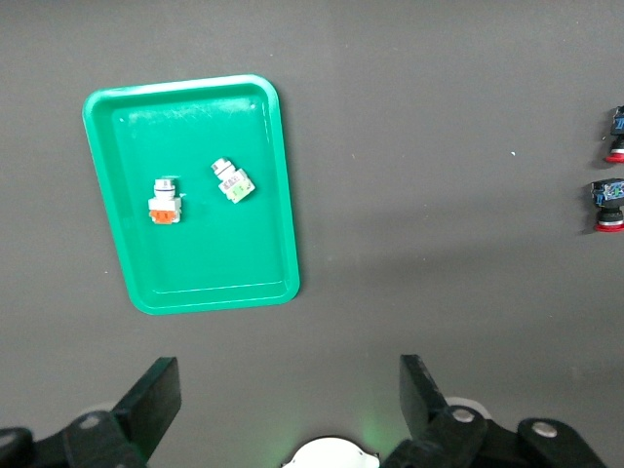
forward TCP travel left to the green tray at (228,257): 43 centimetres
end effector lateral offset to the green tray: left: 13 centimetres
